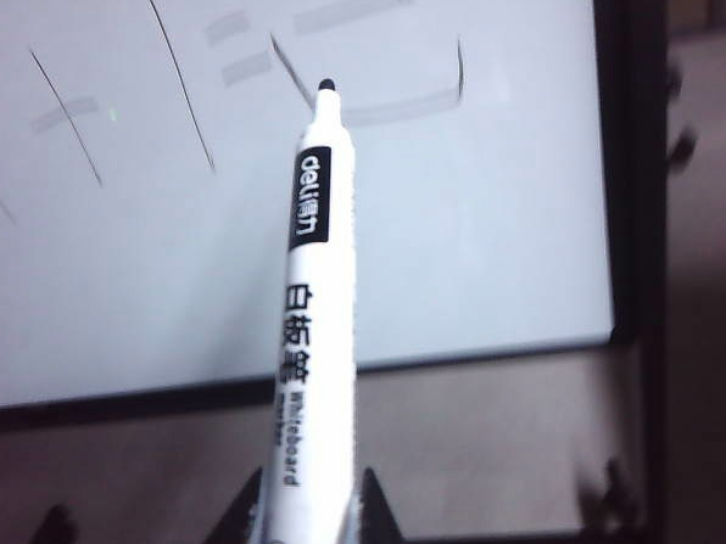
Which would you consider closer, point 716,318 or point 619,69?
point 619,69

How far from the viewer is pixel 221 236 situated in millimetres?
463

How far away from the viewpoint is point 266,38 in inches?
14.23

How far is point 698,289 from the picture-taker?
4.625 ft

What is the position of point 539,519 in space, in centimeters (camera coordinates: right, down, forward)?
(34.7, 48.7, 110.0)

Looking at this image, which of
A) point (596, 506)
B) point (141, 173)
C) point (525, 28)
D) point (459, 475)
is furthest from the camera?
point (459, 475)

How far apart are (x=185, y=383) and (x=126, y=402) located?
0.077 m

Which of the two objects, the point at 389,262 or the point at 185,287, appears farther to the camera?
the point at 185,287

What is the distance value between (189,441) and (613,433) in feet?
3.578

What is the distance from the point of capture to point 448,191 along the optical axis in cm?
41.5

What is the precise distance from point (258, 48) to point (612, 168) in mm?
256

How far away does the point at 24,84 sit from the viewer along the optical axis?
399mm

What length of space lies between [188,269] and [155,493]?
3.885 feet

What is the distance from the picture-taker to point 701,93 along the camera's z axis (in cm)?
218.4

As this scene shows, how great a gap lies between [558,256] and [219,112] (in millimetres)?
280

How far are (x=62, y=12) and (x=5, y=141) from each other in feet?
0.405

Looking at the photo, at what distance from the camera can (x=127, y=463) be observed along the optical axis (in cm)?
156.7

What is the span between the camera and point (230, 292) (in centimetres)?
50.0

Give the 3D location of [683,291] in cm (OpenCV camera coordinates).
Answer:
(82.3, 5.0, 142.2)

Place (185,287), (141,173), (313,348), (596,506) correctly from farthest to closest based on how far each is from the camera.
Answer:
(596,506) → (185,287) → (141,173) → (313,348)

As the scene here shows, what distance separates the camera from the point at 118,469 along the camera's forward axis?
1.555 m

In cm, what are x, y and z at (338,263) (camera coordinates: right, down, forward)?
(-0.5, -0.2, 11.5)

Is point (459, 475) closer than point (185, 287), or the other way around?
point (185, 287)
